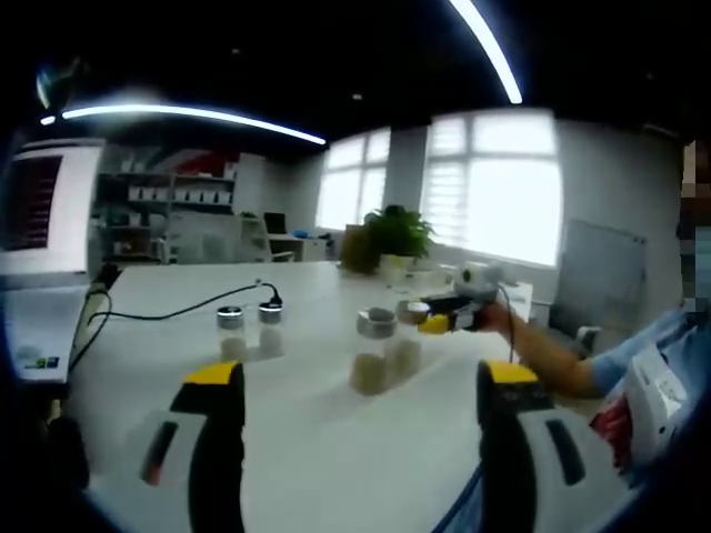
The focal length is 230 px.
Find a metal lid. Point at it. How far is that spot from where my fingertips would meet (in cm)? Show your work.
Where the fingertips would meet: pixel (357, 353), depth ≈ 12.4 cm
Metal lid: pixel (376, 322), depth ≈ 28.9 cm
Ahead = object depth - fingertip depth = 28.9 - 12.4 = 16.5 cm
Right of the fingertips ≈ 2.1 cm
Down from the fingertips ≈ 2.4 cm
Straight-line distance = √(ahead² + right² + down²) = √(16.5² + 2.1² + 2.4²) = 16.8 cm
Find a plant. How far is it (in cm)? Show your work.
Pixel: (398, 232)
Edge pixels: (365, 228), (432, 233)
Apparent size = √((432 - 365)² + (233 - 228)²) = 67 px
Physical size ≈ 33.2 cm
Depth = focal length · physical size / apparent size = 230 · 33.2 / 67 = 114.0 cm
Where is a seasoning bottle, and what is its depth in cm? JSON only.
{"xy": [270, 311], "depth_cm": 35.7}
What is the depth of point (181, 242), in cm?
112.2
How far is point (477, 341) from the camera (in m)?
0.51
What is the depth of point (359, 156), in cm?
367.9
